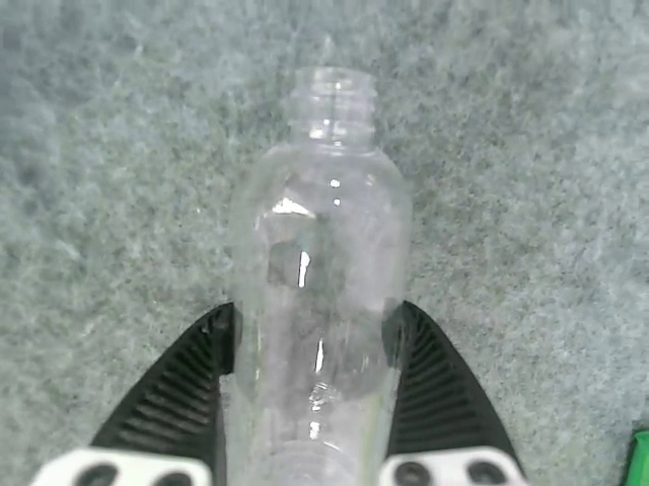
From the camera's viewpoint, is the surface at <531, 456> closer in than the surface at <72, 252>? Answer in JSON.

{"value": false}

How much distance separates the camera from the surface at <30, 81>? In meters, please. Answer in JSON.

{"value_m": 0.109}

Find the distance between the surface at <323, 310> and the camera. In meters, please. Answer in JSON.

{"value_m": 0.128}

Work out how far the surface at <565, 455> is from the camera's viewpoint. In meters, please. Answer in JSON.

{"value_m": 0.167}

